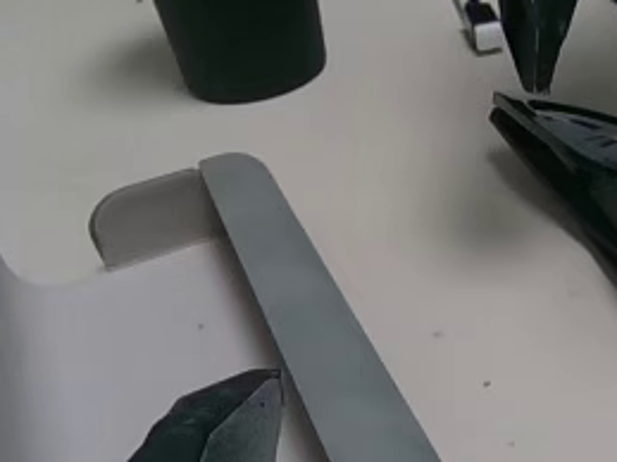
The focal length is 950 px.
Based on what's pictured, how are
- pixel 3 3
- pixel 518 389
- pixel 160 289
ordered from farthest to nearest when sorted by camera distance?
1. pixel 3 3
2. pixel 160 289
3. pixel 518 389

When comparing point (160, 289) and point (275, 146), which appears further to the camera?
point (275, 146)

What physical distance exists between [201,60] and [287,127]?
4.8 centimetres

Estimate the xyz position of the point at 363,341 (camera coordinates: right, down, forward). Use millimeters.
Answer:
(12, 25, 211)

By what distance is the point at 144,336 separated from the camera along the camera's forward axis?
0.914ft

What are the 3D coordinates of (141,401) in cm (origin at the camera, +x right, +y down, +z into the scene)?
(-4.3, 4.5, 25.4)

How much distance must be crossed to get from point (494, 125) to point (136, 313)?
0.423ft

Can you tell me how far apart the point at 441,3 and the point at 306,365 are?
0.288 m

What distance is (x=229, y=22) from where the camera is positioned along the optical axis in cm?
38.3

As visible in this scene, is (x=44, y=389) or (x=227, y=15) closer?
(x=44, y=389)

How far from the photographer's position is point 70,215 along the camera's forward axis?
349 mm

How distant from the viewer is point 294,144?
1.184ft

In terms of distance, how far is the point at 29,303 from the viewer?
30.6 cm

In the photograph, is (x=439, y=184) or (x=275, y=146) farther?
(x=275, y=146)

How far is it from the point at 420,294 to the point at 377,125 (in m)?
0.111

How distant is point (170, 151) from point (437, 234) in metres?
0.129

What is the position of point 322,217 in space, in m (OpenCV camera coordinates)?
(0.005, -0.004, 0.312)

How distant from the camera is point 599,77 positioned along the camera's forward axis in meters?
0.358

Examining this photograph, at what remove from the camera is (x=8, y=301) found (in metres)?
0.296

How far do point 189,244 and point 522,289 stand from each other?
112mm

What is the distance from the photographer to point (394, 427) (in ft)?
0.616

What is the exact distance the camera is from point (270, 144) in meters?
0.365

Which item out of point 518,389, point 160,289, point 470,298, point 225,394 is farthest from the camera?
point 160,289
